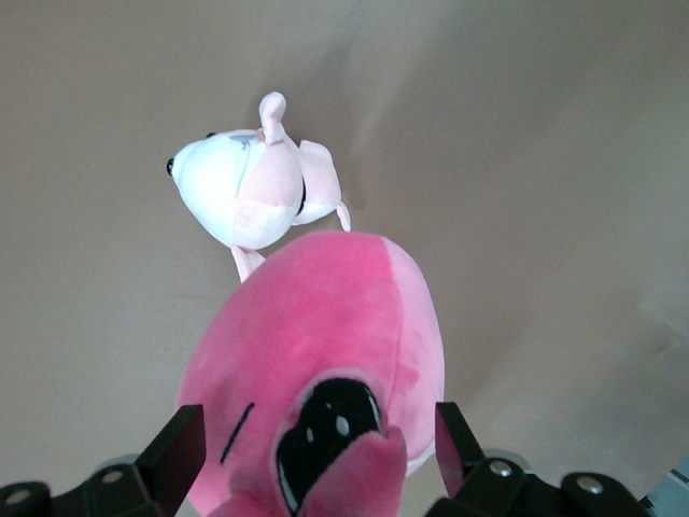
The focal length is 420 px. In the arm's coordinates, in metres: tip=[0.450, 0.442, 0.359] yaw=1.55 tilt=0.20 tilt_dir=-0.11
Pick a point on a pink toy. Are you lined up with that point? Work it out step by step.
Pink toy: pixel (314, 374)
Where the gripper would land: (319, 411)
Gap right in the image ≈ 0.000 m
Gap up in the image ≈ 0.026 m
Image right, in the arm's axes = (cos(yaw), sin(yaw)) = (cos(1.55), sin(1.55)) = (0.021, 1.000)
Image up, in the arm's axes = (-sin(yaw), cos(yaw)) = (-1.000, 0.021)
Move = gap right × image right + gap up × image up = 0.000 × (0.021, 1.000) + 0.026 × (-1.000, 0.021) = (-0.026, 0.001) m
Target = tip + move = (0.450, 0.442) + (-0.026, 0.001) = (0.424, 0.443) m
Distance to move = √((-0.026)² + 0.001²) = 0.026 m
Lined up (within 0.02 m)? 0.026 ≥ 0.02, so no
